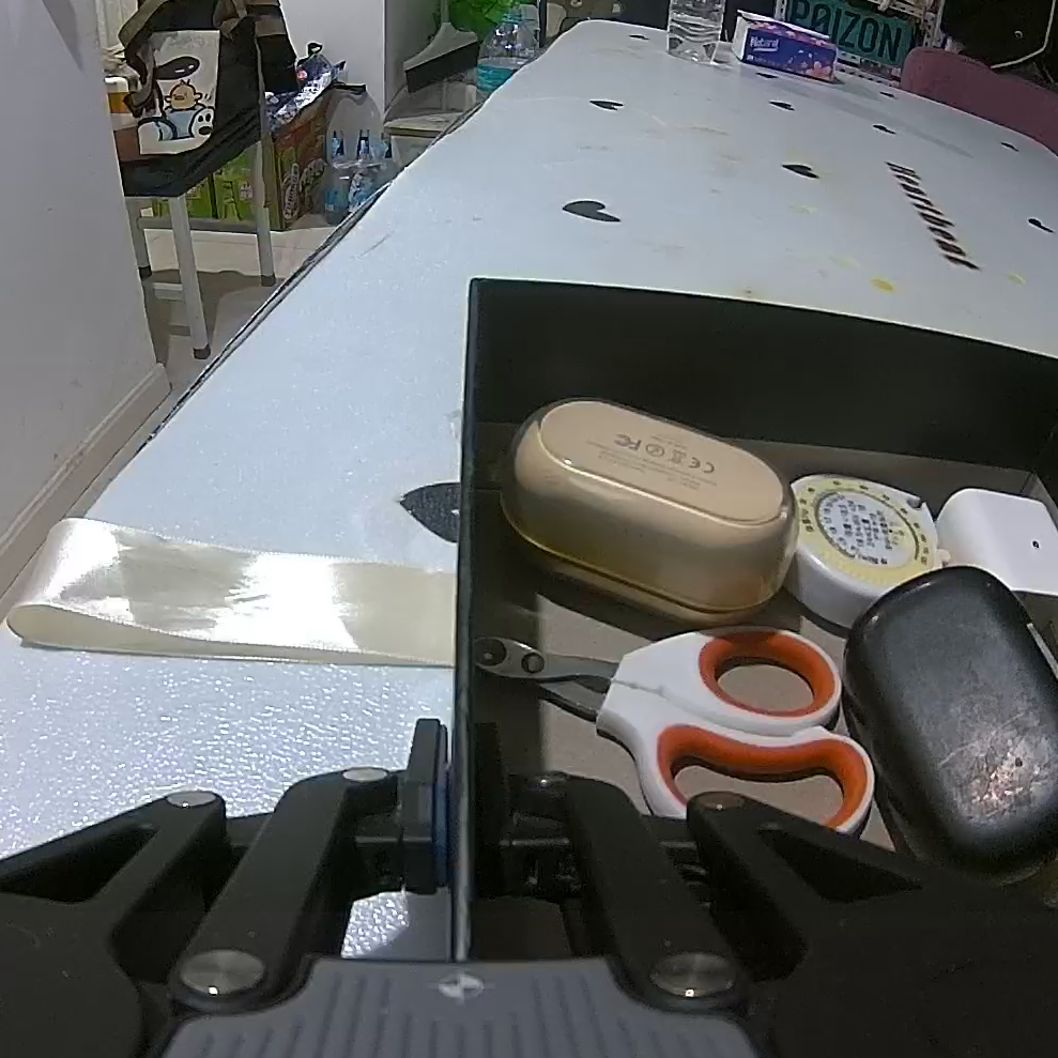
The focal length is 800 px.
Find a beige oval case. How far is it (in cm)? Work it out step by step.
Location: (648, 500)
Endpoints: (504, 459), (792, 557)
Span in the image = sqrt((792 - 504)**2 + (557 - 459)**2) = 304 px
Physical span ~ 7.3 cm
Depth = focal length * physical span / span in the image = 800 * 7.3 / 304 = 19.2 cm
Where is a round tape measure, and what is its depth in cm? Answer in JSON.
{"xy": [873, 542], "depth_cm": 19.7}
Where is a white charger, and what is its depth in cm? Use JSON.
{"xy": [1015, 549], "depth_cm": 18.6}
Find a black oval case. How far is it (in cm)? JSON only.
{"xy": [972, 724], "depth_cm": 14.4}
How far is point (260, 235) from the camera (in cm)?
178.1
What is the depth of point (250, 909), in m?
0.068
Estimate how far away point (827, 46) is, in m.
0.735
